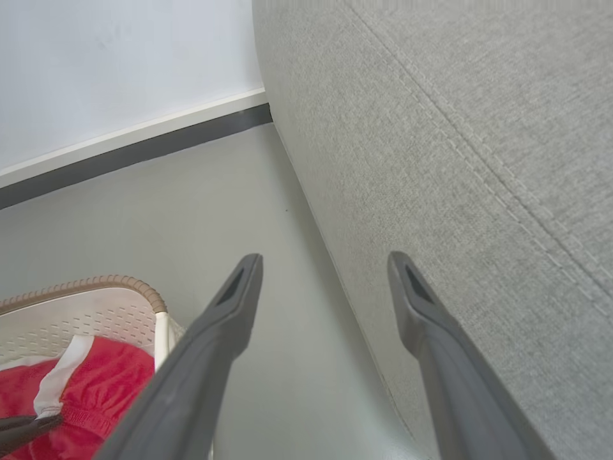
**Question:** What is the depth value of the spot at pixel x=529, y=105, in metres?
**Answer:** 0.11

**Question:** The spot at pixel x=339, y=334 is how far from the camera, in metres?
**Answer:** 0.38

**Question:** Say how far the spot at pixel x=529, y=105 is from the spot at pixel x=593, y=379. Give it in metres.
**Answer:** 0.10

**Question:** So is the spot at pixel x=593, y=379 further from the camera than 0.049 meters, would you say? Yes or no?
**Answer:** yes

